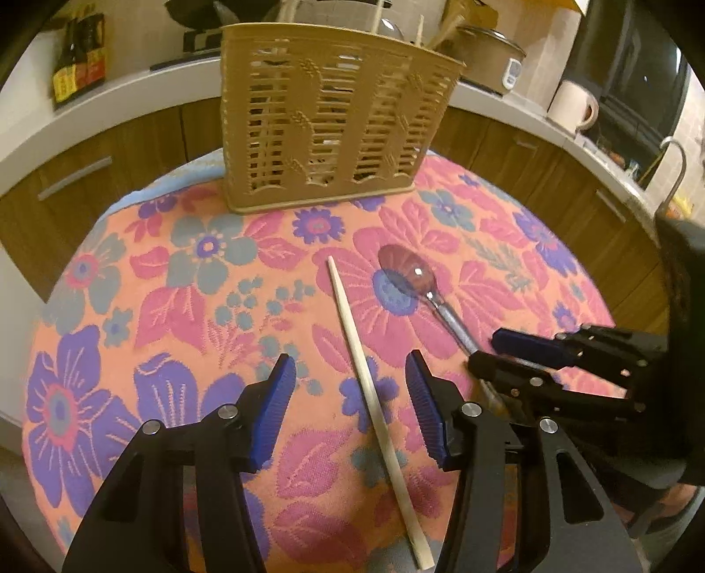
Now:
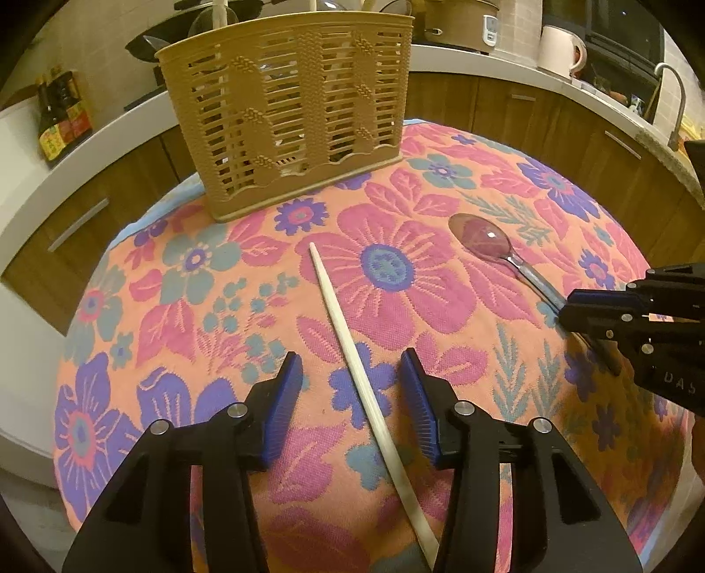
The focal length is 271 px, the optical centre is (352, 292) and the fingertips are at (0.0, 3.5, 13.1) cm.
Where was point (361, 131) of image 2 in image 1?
[388, 158]
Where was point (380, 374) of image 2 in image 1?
[385, 387]
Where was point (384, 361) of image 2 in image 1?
[388, 376]
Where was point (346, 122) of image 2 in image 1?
[378, 147]
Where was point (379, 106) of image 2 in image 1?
[410, 139]
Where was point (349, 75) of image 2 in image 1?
[393, 104]
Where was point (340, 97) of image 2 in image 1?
[380, 123]
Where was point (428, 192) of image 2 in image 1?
[434, 228]
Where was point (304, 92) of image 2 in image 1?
[352, 110]
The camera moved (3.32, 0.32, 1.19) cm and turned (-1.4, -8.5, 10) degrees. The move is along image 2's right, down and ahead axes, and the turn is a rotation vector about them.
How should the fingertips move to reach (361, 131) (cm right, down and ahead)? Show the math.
Match in image 1: (388, 158)
Lens distortion: noticeable, but triangulation still works here
Without the rotation = (388, 158) rotated by (1.4, 8.5, -10) degrees = (405, 138)
Disparity in x = 405 − 361 = 44 px
Pixels from centre = 405 − 352 = 53 px
Depth = (focal length × move right − pixels from centre × move ahead) ÷ disparity = (271 × 3.32 − 53 × 1.19) ÷ 44 = (899.72 − 63.07) ÷ 44 = 836.65 ÷ 44 = 19.0 cm
Right of the camera ≈ 0.8 cm
Down from the camera ≈ -12.9 cm
From the fingertips = (right, down, depth) − fingertips = (0.8, -12.9, 19.0) − (0.0, 3.5, 13.1) = (0.8, -16.4, 5.9) cm
Would the fingertips close on that exact spot? no
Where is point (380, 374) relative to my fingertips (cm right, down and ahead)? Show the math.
Match in image 1: (385, 387)
Lens distortion: small
Without the rotation = (385, 387) rotated by (1.4, 8.5, -10) degrees = (442, 372)
Disparity in x = 442 − 380 = 62 px
Pixels from centre = 442 − 352 = 90 px
Depth = (focal length × move right − pixels from centre × move ahead) ÷ disparity = (271 × 3.32 − 90 × 1.19) ÷ 62 = (899.72 − 107.1) ÷ 62 = 792.62 ÷ 62 = 12.8 cm
Right of the camera = (x − centre x) × depth ÷ focal length = (380 − 352) × 12.8 ÷ 271 = 1.3 cm
Down from the camera = (y − centre y) × depth ÷ focal length = (374 − 292) × 12.8 ÷ 271 = 3.9 cm
From the fingertips = (right, down, depth) − fingertips = (1.3, 3.9, 12.8) − (0.0, 3.5, 13.1) = (1.3, 0.4, -0.3) cm
Would the fingertips close on that exact spot? yes
